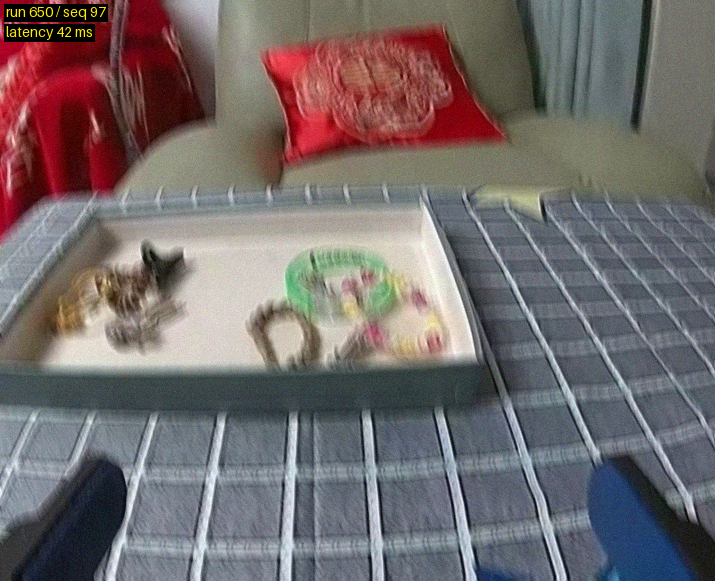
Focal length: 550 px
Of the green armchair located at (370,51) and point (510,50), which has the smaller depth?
the green armchair located at (370,51)
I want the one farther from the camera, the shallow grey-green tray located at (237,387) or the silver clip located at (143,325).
the silver clip
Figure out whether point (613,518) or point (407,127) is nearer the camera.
point (613,518)
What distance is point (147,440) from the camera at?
270 millimeters
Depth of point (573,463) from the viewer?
253 millimeters
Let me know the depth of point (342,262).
407 millimeters
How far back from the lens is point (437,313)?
367 millimeters
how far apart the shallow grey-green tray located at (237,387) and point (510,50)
1254 millimeters
